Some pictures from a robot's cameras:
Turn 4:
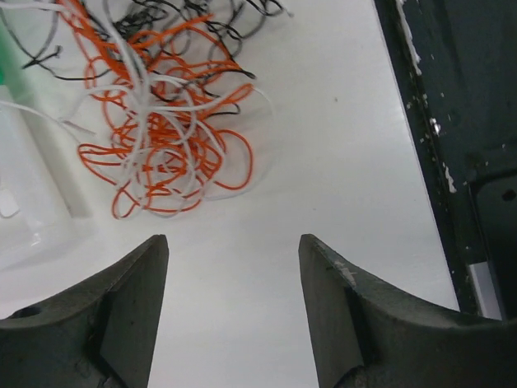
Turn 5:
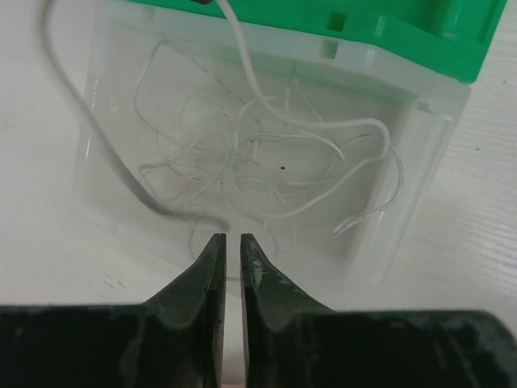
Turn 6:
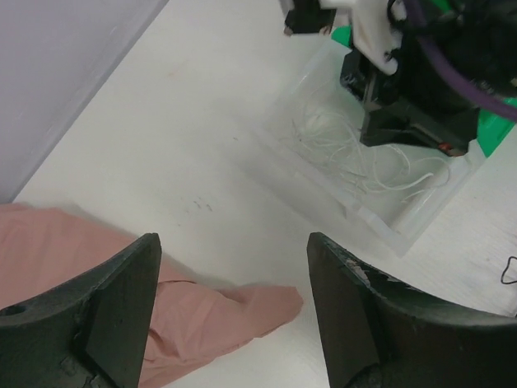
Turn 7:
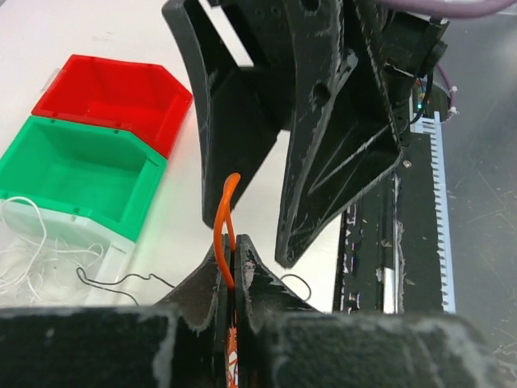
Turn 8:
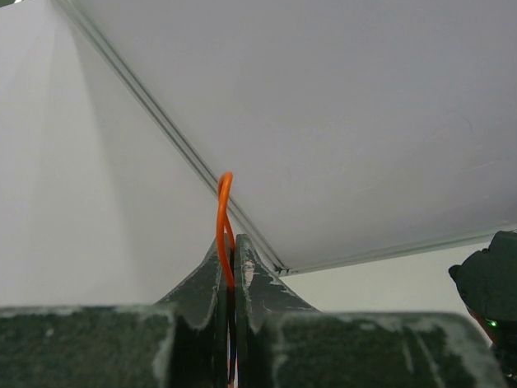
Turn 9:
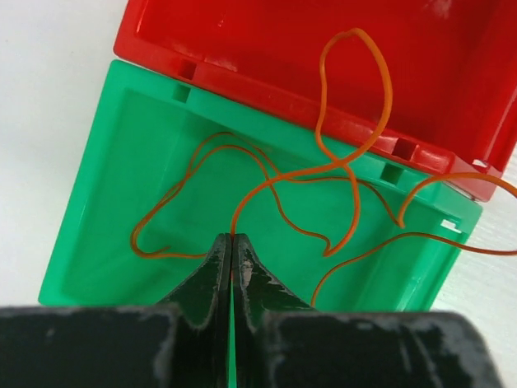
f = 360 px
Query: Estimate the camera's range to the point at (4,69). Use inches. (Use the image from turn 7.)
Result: 23.3 inches.
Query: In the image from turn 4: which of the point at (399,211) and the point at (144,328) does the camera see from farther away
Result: The point at (399,211).
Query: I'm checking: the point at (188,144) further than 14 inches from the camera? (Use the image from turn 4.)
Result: No.
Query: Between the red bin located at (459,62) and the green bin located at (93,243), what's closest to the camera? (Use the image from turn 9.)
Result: The green bin.
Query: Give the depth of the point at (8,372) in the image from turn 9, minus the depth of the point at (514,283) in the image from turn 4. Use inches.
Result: -7.2 inches.
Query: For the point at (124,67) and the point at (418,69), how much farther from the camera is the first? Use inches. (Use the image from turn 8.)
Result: 6.6 inches.
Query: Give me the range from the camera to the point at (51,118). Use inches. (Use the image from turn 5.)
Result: 12.1 inches.
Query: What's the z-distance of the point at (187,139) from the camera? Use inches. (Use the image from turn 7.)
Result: 20.7 inches.
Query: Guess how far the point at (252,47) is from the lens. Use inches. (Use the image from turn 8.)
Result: 29.4 inches.
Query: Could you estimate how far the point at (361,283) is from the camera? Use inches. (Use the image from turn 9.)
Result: 8.6 inches.
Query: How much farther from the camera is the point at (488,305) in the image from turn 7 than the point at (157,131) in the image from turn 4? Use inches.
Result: 7.7 inches.
